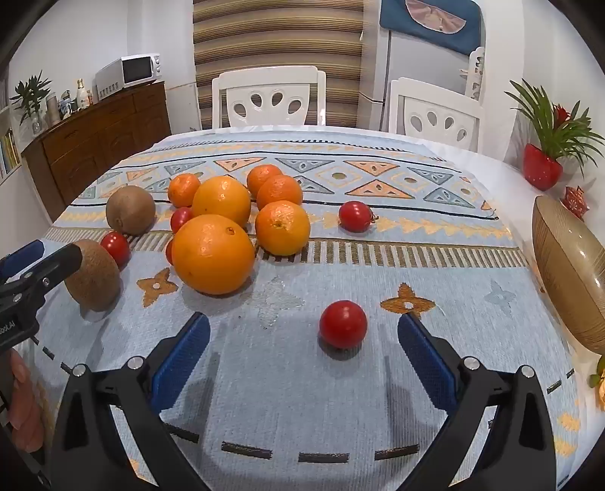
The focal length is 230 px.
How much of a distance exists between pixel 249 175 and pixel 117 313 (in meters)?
0.19

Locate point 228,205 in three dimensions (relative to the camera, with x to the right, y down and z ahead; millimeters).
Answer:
(-60, -36, 181)

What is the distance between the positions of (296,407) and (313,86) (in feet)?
2.60

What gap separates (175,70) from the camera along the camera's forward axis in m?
1.26

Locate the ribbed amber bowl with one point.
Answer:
(566,272)

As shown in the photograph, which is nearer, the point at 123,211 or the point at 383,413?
the point at 383,413

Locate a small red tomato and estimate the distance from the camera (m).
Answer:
[343, 324], 0.123 m

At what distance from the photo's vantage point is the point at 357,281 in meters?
0.17

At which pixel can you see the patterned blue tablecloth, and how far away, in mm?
(378, 378), 119 mm

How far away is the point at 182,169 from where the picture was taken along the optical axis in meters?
0.32

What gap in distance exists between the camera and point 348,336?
0.400 feet

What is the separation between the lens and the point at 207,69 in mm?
1304

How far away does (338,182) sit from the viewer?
0.28m

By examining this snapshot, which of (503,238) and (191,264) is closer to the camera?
(191,264)

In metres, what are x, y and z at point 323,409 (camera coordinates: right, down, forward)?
(0.011, 0.089, 0.107)

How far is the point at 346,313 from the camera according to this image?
0.13 metres

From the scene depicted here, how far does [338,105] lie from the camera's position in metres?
1.50

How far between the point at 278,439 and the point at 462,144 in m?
0.86

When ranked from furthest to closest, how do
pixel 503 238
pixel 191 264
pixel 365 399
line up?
pixel 503 238 > pixel 191 264 > pixel 365 399

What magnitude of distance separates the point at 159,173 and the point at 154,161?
0.08 meters
